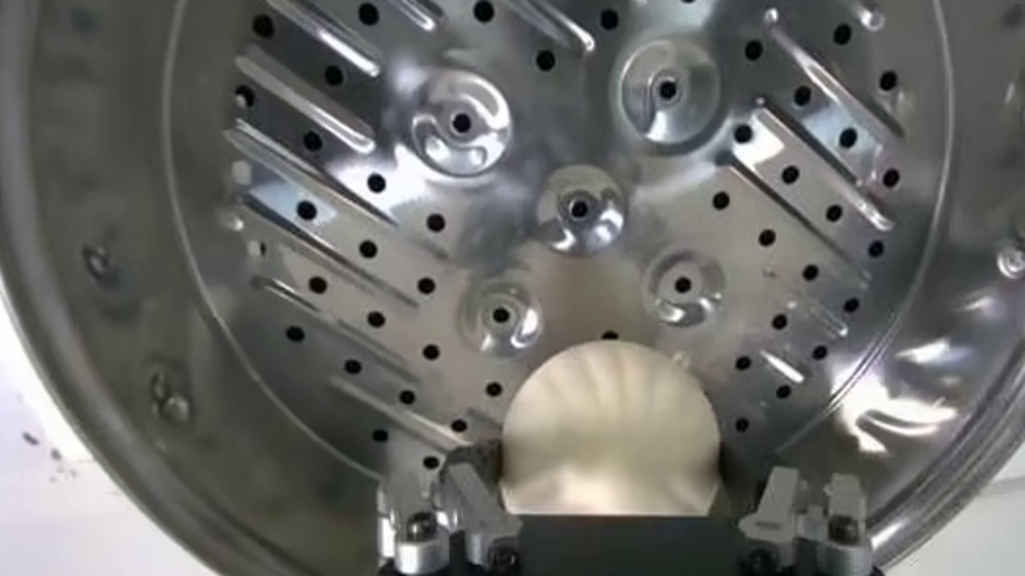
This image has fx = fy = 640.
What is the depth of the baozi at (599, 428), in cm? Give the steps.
True span ≈ 7.8 cm
Edges: (504, 428), (718, 428)
Span in the image = 718 - 504 = 214 px
Depth = focal length * true span / span in the image = 640 * 7.8 / 214 = 23.3 cm
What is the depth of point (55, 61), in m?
0.16
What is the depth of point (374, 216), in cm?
23.1
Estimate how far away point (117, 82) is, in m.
0.18
